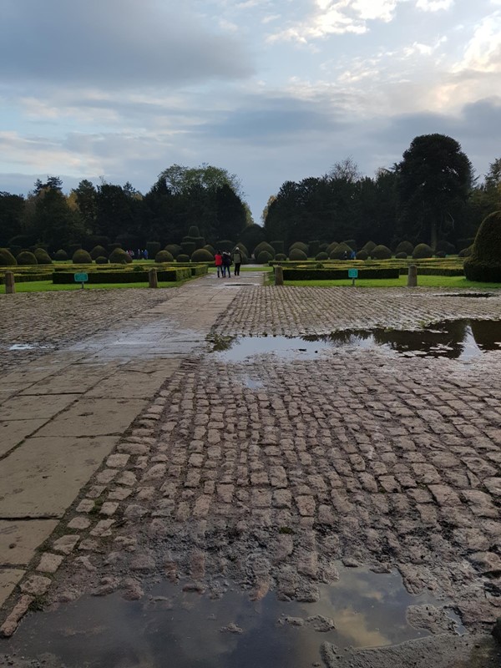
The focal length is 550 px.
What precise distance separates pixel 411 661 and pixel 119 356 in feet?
20.2

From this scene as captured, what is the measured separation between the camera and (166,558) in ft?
8.45

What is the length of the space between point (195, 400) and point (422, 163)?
57.9 meters

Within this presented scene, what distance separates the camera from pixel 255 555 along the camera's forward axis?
2.59m

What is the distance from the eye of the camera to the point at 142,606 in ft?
7.36

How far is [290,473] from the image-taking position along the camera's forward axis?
3.47 m

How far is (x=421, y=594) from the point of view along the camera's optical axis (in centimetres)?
230

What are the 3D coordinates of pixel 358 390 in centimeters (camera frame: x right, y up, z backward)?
(109, -57, -550)

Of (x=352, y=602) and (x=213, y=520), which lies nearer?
(x=352, y=602)

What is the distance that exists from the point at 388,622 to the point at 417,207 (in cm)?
6024

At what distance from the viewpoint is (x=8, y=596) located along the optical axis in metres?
2.26

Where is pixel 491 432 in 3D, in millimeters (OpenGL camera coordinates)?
(1830, -745, -4160)

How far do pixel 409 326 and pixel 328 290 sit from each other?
29.8 ft

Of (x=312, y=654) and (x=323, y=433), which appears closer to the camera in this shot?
(x=312, y=654)

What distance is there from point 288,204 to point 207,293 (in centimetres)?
5389

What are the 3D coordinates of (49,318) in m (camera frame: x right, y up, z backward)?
(-4.62, 0.36, -12.59)

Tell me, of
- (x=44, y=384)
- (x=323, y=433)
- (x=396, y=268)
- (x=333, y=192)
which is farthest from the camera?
(x=333, y=192)

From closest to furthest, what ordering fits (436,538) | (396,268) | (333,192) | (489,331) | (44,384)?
(436,538) → (44,384) → (489,331) → (396,268) → (333,192)

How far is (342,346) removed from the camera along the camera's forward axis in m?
8.15

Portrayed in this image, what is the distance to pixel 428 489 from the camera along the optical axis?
3.22 m

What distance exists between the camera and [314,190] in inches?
2766

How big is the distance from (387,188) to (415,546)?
2708 inches

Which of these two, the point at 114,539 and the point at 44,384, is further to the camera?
the point at 44,384
